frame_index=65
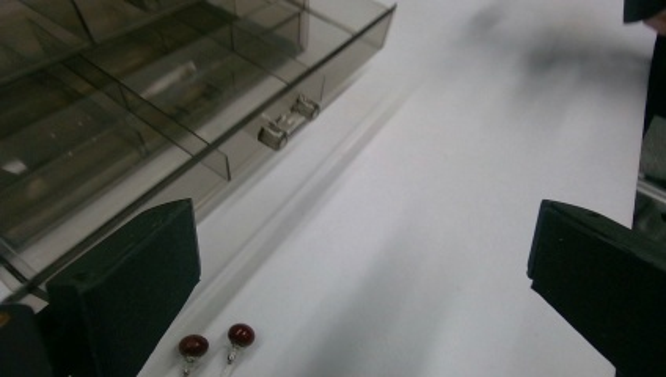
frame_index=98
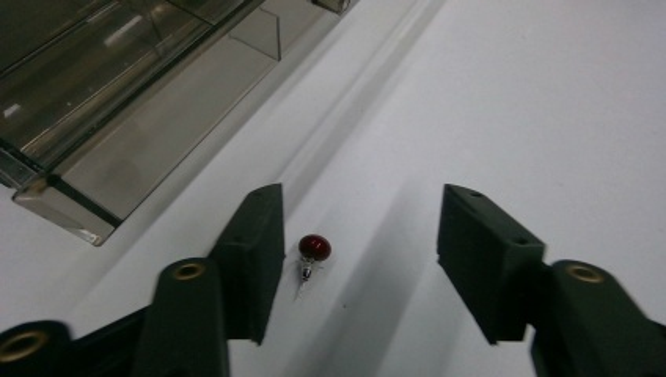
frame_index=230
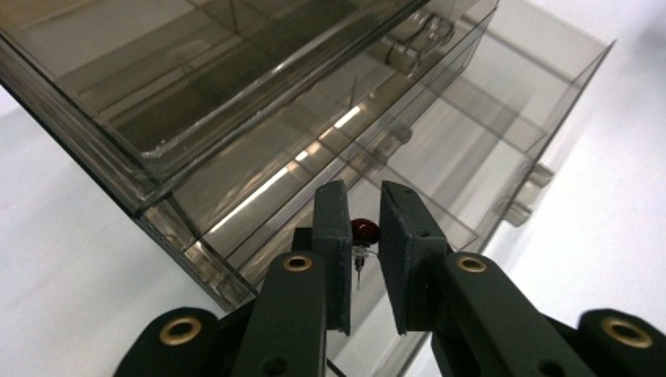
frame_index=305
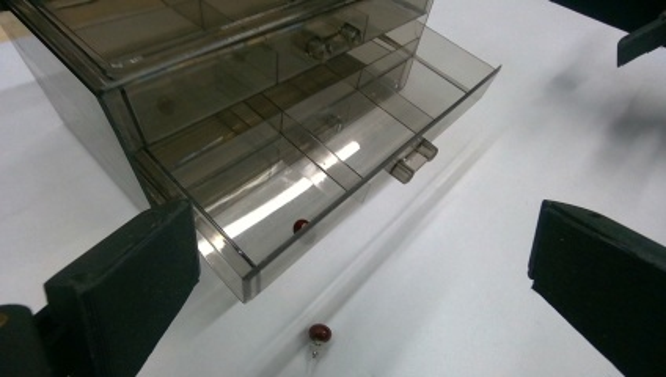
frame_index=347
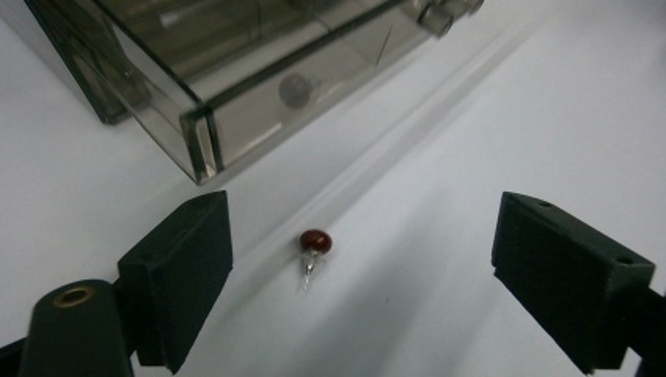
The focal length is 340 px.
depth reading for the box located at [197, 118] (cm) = 7.2
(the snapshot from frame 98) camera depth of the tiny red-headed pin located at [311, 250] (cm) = 12.2
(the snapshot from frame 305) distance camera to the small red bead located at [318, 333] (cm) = 17.0
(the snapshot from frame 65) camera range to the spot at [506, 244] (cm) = 19.5
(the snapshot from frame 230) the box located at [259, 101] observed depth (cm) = 9.0
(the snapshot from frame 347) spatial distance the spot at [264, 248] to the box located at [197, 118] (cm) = 6.8
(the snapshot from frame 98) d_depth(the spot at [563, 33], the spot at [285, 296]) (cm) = 6.9
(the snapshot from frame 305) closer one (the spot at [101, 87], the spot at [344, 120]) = spot at [101, 87]
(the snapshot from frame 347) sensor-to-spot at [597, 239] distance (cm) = 6.8
